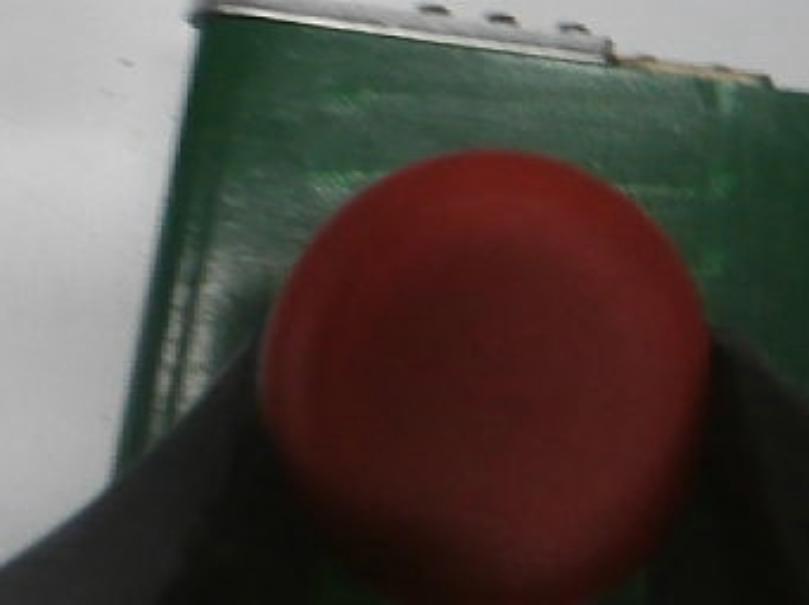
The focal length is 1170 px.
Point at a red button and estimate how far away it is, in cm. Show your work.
Position in the image: (487, 352)
Edges: (390, 176), (599, 594)
Size in the image = √((599 - 390)² + (594 - 176)²) = 467 px
Real size ≈ 3.8 cm
Depth = focal length × real size / size in the image = 1170 × 3.8 / 467 = 9.5 cm
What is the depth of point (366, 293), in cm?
9.5
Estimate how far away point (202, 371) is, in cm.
20.3
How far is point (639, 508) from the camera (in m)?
0.095
